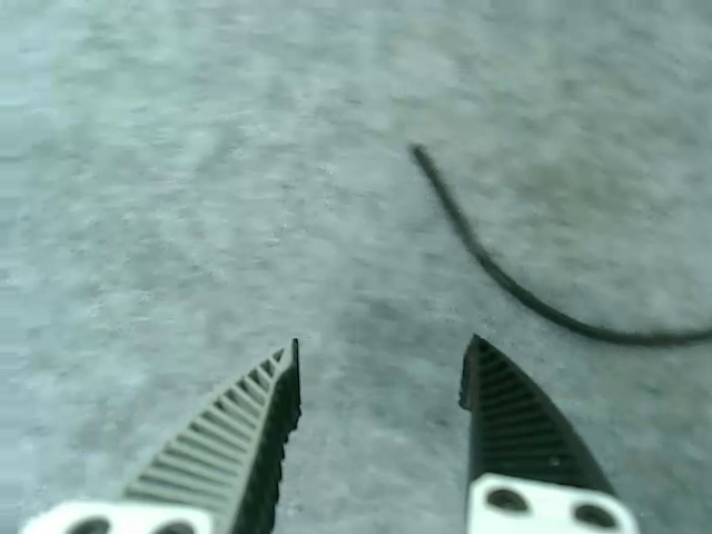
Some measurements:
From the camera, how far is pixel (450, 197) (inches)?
7.0 inches, roughly.
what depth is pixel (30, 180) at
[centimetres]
Maybe 18.1 centimetres.
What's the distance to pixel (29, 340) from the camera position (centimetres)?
Roughly 17.0 centimetres.
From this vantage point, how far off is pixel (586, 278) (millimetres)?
Looks like 170 millimetres.
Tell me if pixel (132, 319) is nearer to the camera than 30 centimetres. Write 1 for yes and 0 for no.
1
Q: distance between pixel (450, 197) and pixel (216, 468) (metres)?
I'd say 0.124 metres.
